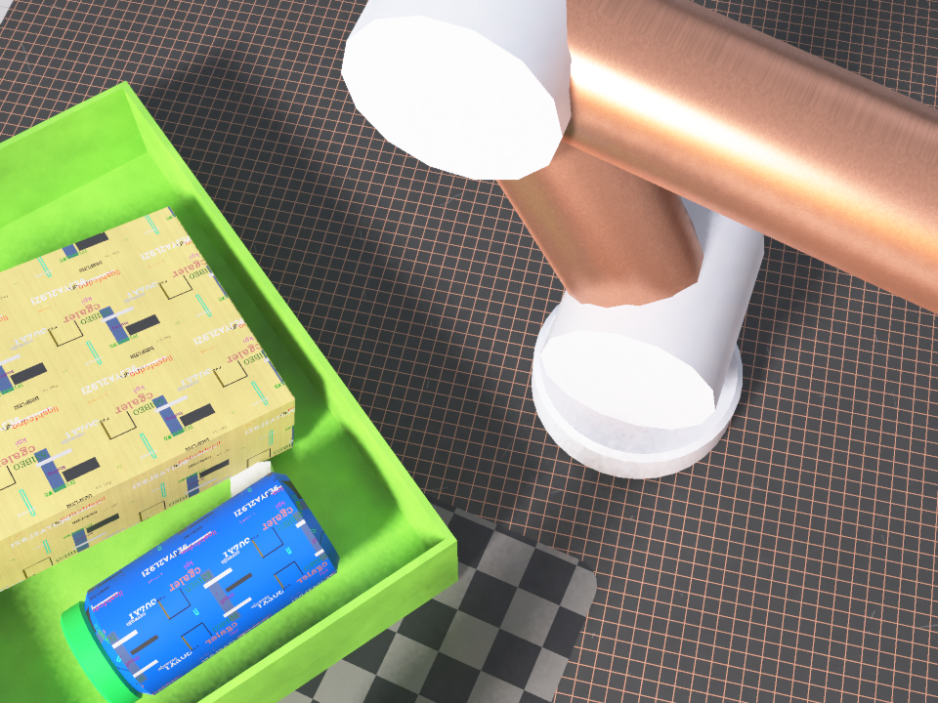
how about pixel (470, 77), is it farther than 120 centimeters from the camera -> No
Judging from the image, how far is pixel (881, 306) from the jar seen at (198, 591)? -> 49.2 centimeters
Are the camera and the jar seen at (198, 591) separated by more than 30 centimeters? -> Yes
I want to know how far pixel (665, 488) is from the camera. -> 78.1 centimeters
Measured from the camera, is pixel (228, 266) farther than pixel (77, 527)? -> Yes
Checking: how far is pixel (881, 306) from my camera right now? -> 84.3 centimeters
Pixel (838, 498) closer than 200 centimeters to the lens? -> Yes
